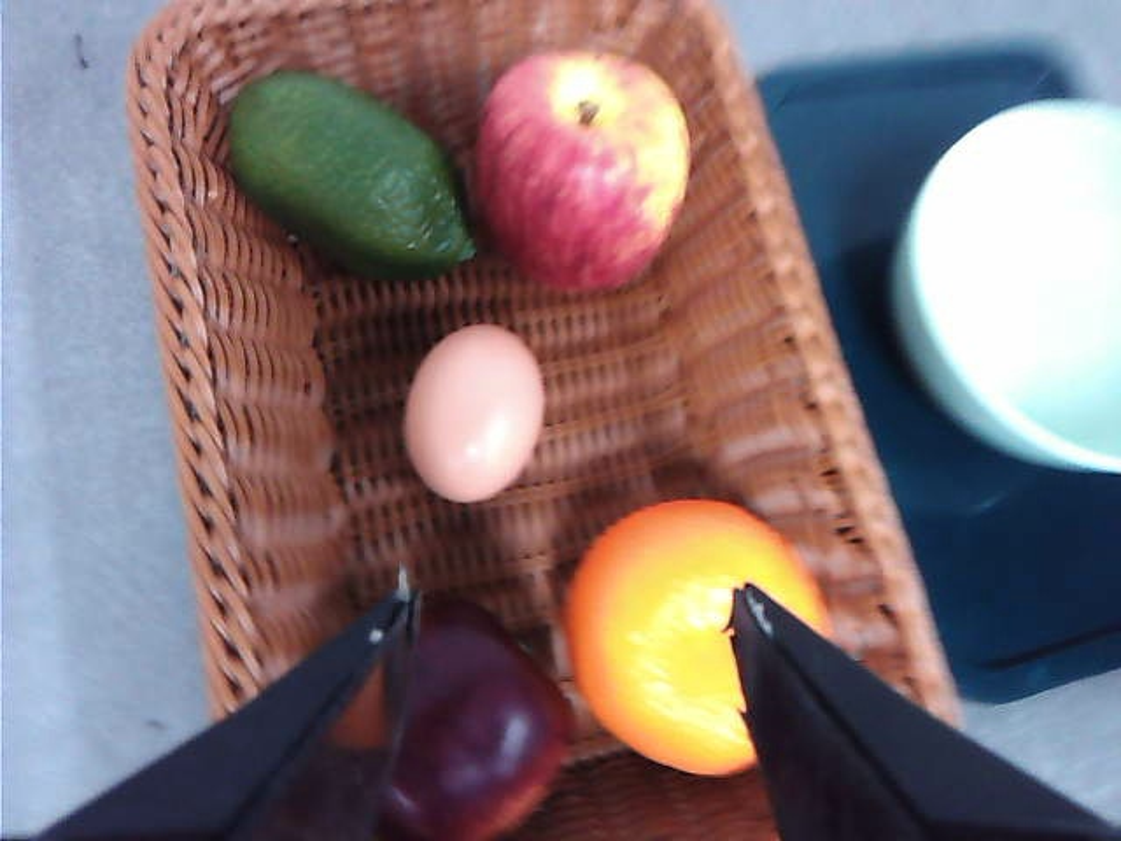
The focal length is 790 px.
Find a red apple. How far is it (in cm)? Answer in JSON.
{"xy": [582, 158], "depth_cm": 23.8}
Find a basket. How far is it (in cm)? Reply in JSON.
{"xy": [697, 381], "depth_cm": 29.6}
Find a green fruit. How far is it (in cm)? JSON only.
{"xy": [324, 156], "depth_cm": 24.4}
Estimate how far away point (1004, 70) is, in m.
0.368
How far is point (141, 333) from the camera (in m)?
0.288
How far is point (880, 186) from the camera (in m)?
0.346
